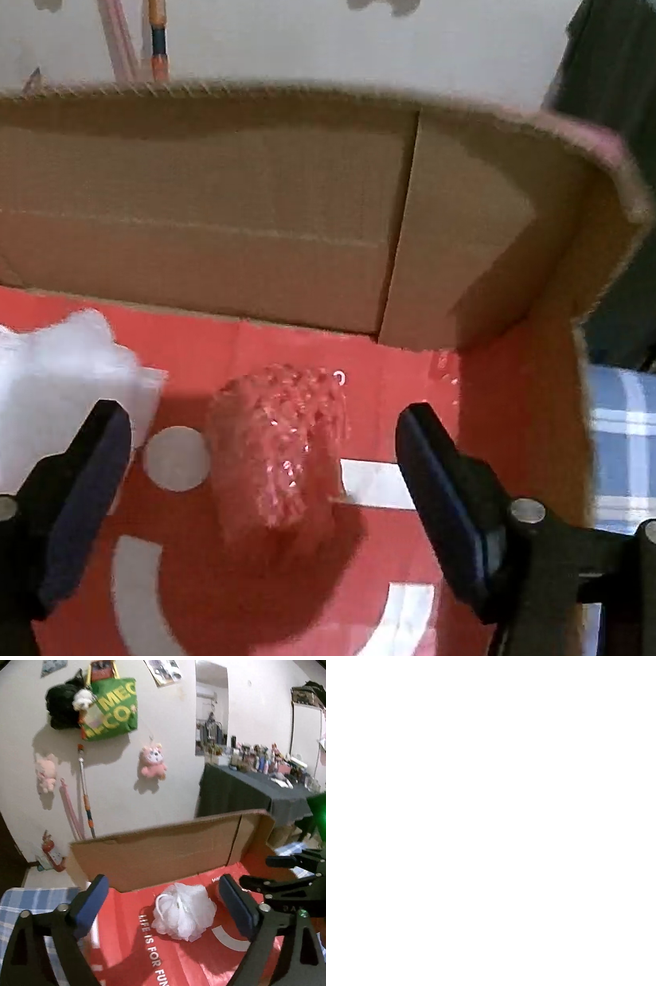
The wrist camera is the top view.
### is the red puff at column 276, row 454 over 100mm wide
Yes or no?
no

### What is the distance between the camera and the cardboard box at column 185, row 223? (in millimetres)
204mm

### Let me know the depth of the red puff at column 276, row 454. (in millimetres)
165mm

